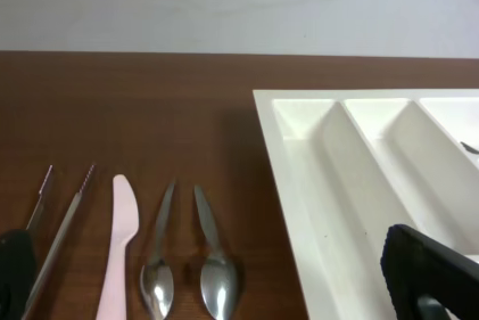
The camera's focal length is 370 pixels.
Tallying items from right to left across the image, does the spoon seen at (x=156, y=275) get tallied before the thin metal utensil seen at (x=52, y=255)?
yes
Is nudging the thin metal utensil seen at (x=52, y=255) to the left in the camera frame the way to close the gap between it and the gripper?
no
